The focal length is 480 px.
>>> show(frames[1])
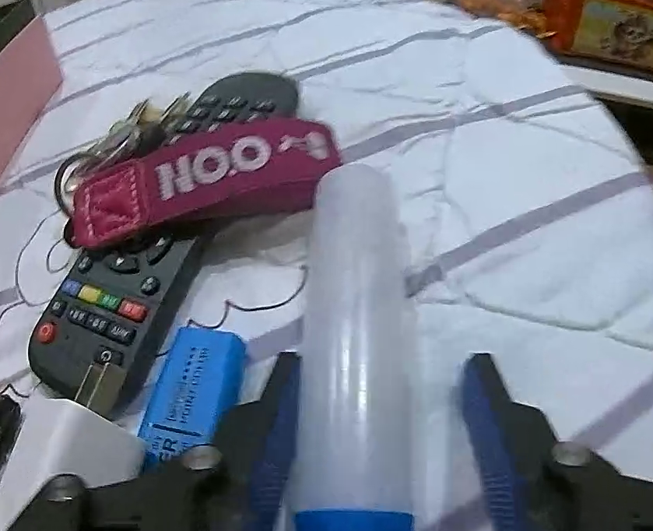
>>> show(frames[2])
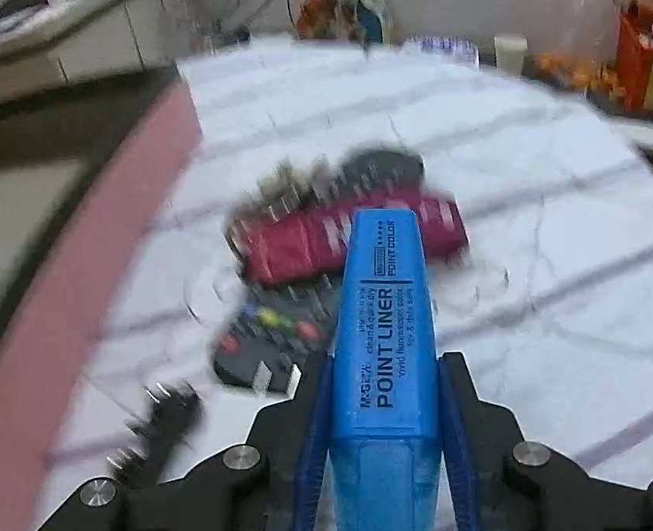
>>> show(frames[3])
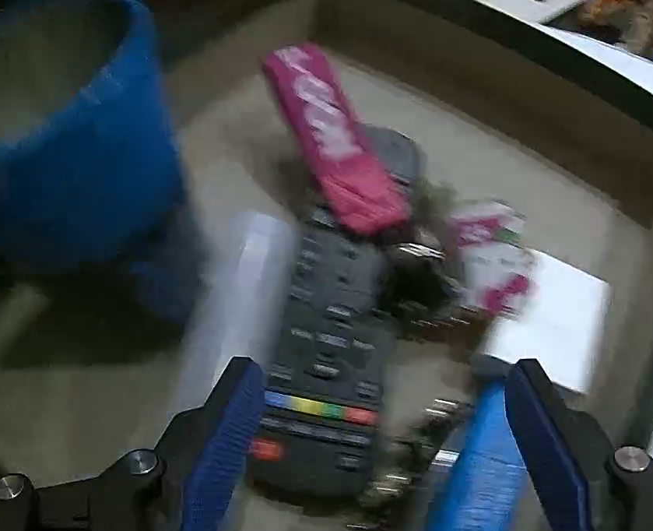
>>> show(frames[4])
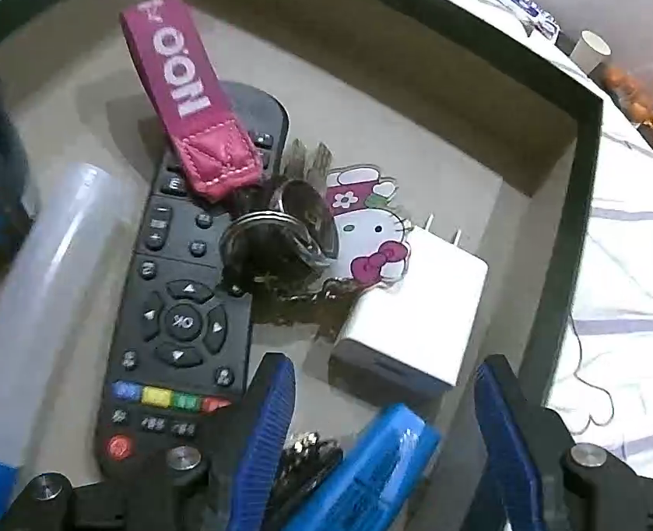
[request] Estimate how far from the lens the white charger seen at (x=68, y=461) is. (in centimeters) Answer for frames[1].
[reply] Approx. 8.3 cm.
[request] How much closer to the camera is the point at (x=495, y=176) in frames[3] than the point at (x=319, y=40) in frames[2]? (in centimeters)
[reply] 86.1 cm.
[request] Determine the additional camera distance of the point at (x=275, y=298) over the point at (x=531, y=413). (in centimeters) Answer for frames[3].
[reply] Approx. 7.5 cm.
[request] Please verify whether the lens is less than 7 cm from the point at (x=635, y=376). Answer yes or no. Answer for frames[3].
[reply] No.
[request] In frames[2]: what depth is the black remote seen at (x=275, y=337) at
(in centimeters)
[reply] Approx. 18.7 cm.
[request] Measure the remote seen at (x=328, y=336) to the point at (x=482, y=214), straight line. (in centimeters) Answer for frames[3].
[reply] Approx. 8.6 cm.
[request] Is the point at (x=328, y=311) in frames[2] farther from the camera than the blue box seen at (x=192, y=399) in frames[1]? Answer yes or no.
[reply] Yes.
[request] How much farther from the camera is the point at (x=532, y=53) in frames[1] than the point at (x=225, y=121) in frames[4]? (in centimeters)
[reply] 6.5 cm.
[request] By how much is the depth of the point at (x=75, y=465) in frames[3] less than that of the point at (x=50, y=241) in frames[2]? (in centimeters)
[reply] 3.9 cm.
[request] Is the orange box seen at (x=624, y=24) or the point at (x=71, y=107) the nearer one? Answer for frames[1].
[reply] The point at (x=71, y=107).
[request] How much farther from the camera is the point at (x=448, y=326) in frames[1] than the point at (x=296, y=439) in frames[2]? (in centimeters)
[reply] 4.6 cm.
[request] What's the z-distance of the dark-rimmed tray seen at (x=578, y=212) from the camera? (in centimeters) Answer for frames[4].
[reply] Approx. 16.2 cm.
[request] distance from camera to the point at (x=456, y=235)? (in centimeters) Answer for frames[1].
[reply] Approx. 15.1 cm.
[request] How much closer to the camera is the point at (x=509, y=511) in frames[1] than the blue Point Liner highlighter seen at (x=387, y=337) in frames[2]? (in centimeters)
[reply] 4.7 cm.
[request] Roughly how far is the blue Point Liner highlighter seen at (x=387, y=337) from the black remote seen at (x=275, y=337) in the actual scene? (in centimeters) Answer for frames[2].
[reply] Approx. 8.0 cm.
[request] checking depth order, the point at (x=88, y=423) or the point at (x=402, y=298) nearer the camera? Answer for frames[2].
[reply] The point at (x=402, y=298).
